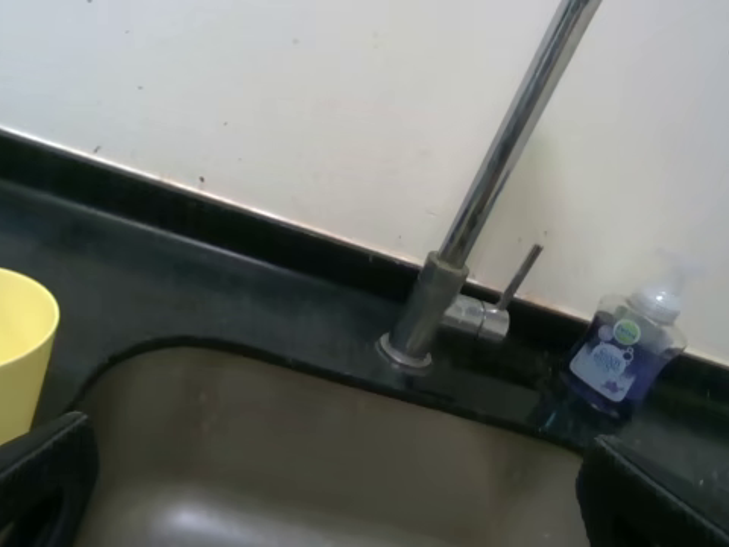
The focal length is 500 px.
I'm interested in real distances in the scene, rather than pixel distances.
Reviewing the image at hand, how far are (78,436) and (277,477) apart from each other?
35.1 centimetres

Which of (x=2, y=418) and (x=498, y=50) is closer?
(x=2, y=418)

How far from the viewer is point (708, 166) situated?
47.8 cm

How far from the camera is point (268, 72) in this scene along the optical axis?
1.385ft

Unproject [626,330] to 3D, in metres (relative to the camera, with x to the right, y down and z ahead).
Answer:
(0.232, 0.051, 0.453)

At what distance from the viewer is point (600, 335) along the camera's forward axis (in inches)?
18.47

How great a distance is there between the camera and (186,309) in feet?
1.25

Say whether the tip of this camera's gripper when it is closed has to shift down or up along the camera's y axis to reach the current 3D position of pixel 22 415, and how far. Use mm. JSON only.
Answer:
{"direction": "down", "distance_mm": 29}

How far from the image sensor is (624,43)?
0.43 meters

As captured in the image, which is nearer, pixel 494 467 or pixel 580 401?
pixel 494 467

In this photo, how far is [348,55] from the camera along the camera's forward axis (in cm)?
42.0

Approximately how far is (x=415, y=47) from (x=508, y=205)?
0.17 m

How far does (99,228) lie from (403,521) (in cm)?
37.7

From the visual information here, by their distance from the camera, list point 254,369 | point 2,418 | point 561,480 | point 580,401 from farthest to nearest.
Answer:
point 580,401 > point 561,480 > point 254,369 > point 2,418

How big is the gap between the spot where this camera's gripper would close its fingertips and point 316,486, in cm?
35.3

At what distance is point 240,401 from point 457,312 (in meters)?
0.19

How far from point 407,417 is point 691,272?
0.891ft

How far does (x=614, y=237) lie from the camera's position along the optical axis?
0.51 metres

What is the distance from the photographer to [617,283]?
52.8 cm

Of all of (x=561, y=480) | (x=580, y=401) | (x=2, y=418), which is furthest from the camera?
(x=580, y=401)

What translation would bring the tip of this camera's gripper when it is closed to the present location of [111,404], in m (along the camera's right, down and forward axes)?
(-0.161, 0.051, 0.219)

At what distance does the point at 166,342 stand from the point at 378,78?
0.28m

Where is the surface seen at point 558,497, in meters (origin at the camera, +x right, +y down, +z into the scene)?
(0.161, 0.188, 0.421)

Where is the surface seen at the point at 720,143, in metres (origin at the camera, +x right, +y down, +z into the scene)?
(0.324, -0.118, 0.470)

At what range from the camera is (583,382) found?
478 mm

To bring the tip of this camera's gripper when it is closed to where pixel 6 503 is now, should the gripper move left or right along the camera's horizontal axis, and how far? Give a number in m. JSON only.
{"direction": "left", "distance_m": 0.046}

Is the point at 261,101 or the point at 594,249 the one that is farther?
the point at 594,249
